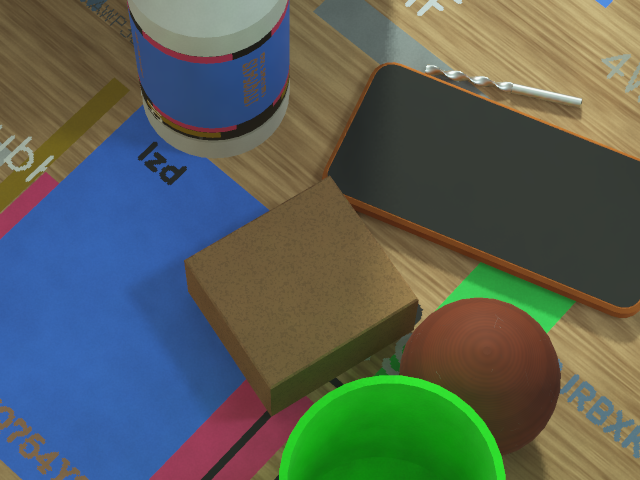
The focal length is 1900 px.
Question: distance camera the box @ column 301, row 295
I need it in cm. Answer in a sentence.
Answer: The image puts the box @ column 301, row 295 at a depth of 74.1 cm.

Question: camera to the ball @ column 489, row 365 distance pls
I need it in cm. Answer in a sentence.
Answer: Measured from the camera, the ball @ column 489, row 365 is 70.2 cm away.

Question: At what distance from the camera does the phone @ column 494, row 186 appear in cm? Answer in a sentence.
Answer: The phone @ column 494, row 186 lies at roughly 79.0 cm from the camera.

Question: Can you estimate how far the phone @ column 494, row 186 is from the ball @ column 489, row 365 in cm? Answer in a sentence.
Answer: A string stretched from the ball @ column 489, row 365 to the phone @ column 494, row 186 would measure 11.2 cm.

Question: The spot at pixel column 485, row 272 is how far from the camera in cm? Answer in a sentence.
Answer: From the lens, the spot at pixel column 485, row 272 is about 78.3 cm away.

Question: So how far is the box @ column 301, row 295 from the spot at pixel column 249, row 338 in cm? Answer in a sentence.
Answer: Going straight from the box @ column 301, row 295 to the spot at pixel column 249, row 338 covers 2.7 cm.

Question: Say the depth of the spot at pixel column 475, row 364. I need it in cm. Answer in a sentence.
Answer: From the lens, the spot at pixel column 475, row 364 is about 70.2 cm away.

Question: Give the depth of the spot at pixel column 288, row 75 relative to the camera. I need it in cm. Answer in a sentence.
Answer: The camera is separated from the spot at pixel column 288, row 75 by 78.9 cm.

